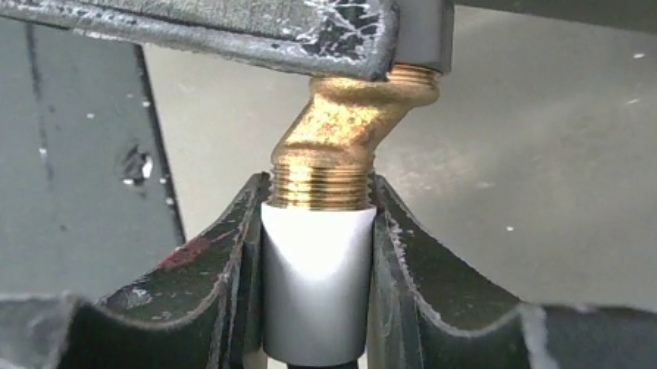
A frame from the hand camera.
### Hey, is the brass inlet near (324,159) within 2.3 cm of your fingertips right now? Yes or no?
No

